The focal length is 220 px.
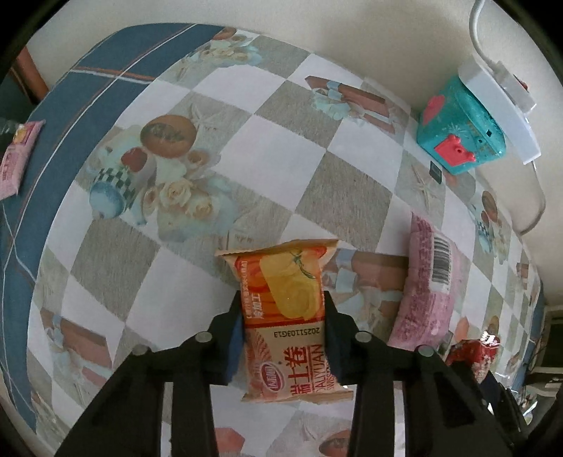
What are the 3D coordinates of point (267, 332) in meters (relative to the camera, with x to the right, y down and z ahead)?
(-0.006, 0.043, 0.095)

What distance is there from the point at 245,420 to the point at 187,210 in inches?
5.94

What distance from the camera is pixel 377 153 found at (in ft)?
0.539

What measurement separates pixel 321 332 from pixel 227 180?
0.109m

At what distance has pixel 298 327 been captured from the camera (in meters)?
0.095

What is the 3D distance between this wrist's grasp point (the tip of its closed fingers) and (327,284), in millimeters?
32

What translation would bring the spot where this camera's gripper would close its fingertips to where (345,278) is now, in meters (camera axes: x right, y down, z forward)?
(0.044, -0.010, 0.009)

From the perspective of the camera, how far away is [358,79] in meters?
0.180

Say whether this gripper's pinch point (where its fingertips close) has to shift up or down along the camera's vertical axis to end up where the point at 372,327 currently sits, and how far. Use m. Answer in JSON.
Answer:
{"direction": "down", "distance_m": 0.027}

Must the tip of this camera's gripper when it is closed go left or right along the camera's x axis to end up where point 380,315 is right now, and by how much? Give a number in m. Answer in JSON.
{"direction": "right", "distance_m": 0.073}

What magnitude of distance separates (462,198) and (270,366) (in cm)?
25.7

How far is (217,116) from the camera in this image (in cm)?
14.4

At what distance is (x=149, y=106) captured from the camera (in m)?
0.136

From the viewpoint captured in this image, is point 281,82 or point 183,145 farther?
point 281,82

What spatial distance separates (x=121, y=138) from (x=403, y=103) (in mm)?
296

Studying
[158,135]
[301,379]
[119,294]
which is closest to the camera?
[301,379]

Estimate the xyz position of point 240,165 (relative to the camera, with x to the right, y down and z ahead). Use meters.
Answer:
(-0.027, -0.053, 0.141)

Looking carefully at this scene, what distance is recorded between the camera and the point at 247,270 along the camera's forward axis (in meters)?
0.101

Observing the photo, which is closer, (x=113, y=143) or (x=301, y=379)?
(x=301, y=379)

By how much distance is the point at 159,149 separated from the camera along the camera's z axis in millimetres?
132

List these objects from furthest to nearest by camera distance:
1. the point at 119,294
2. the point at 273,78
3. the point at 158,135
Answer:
the point at 273,78
the point at 158,135
the point at 119,294

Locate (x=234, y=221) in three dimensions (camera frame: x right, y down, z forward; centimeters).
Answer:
(-2.9, -1.3, 13.4)

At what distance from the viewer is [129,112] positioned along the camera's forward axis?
132 mm

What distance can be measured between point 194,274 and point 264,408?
103 millimetres

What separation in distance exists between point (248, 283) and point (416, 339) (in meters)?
0.111

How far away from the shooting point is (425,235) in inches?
4.91
